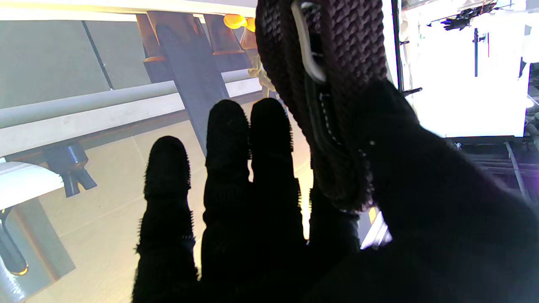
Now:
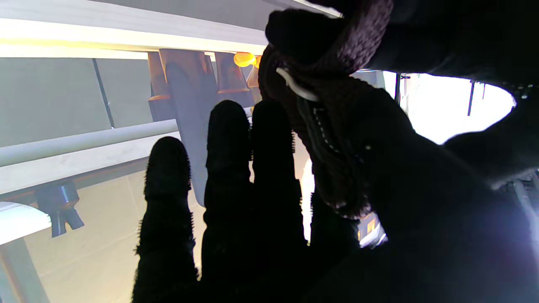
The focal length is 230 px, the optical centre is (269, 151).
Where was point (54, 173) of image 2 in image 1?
[59, 133]
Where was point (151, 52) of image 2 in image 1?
[139, 14]
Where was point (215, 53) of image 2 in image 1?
[204, 15]
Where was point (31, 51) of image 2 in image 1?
[20, 14]
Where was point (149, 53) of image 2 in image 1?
[137, 15]
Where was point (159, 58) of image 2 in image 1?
[148, 20]
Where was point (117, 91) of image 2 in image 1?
[110, 53]
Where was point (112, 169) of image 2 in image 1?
[117, 130]
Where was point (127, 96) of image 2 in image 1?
[122, 58]
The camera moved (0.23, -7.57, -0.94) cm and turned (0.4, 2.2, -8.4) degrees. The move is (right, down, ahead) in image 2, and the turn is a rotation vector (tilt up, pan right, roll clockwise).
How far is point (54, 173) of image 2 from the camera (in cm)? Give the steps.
Match in image 1: (59, 133)
Lens distortion: small
Corrected for the turn = (59, 133) rotated by (-0.4, -2.2, 8.4) degrees = (47, 102)
Parallax in y = 102 − 173 = -71 px
Pixels from centre = 102 − 151 = -49 px
Depth = (focal length × move down − pixels from centre × move ahead) / parallax = (230 × (-7.57) − (-49) × (-0.94)) / (-71) = (-1741.1 − 46.06) / (-71) = -1787.16 / (-71) = 25.2 cm
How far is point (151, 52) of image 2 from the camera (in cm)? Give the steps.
Match in image 1: (139, 14)
Lens distortion: small
Corrected for the turn = (139, 14) rotated by (-0.4, -2.2, 8.4) degrees = (150, -5)
Parallax in y = -5 − 52 = -57 px
Pixels from centre = -5 − 151 = -156 px
Depth = (focal length × move down − pixels from centre × move ahead) / parallax = (230 × (-7.57) − (-156) × (-0.94)) / (-57) = (-1741.1 − 146.64) / (-57) = -1887.74 / (-57) = 33.1 cm
